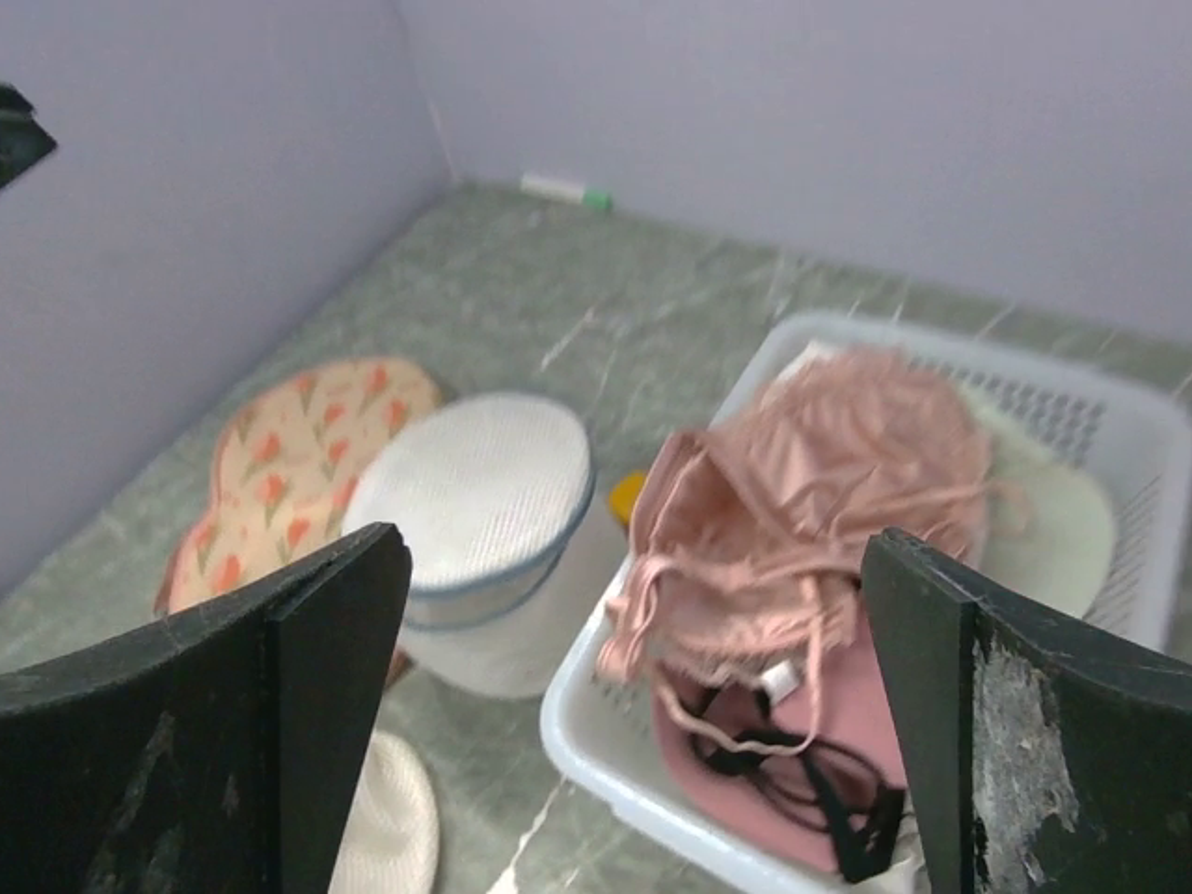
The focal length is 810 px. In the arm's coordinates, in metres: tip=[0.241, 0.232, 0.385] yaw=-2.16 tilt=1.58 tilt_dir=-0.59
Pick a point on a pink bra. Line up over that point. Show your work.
Pink bra: pixel (850, 457)
Where the gripper would land: below the picture
Error right in the picture ~ 0.074 m
Error up in the picture ~ 0.222 m
Picture right, in the arm's axes = (cos(yaw), sin(yaw)) = (cos(-2.16), sin(-2.16)) = (-0.556, -0.831)
Picture up, in the arm's axes = (-sin(yaw), cos(yaw)) = (0.831, -0.556)
Move = error right * picture right + error up * picture up = 0.074 * (-0.556, -0.831) + 0.222 * (0.831, -0.556) = (0.143, -0.185) m
New position = tip + move = (0.241, 0.232) + (0.143, -0.185) = (0.384, 0.047) m
Length of the move = sqrt(0.143**2 + (-0.185)**2) = 0.234 m
Lined up already (within 0.02 m)? 0.234 >= 0.02, so no
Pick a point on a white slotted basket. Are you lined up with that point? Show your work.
White slotted basket: pixel (1112, 427)
Where the gripper would land: below the picture
Error right in the picture ~ 0.237 m
Error up in the picture ~ 0.246 m
Picture right, in the arm's axes = (cos(yaw), sin(yaw)) = (cos(-2.16), sin(-2.16)) = (-0.556, -0.831)
Picture up, in the arm's axes = (-sin(yaw), cos(yaw)) = (0.831, -0.556)
Move = error right * picture right + error up * picture up = 0.237 * (-0.556, -0.831) + 0.246 * (0.831, -0.556) = (0.073, -0.334) m
New position = tip + move = (0.241, 0.232) + (0.073, -0.334) = (0.314, -0.102) m
Length of the move = sqrt(0.073**2 + (-0.334)**2) = 0.342 m
Lined up (within 0.02 m)? 0.342 >= 0.02, so no
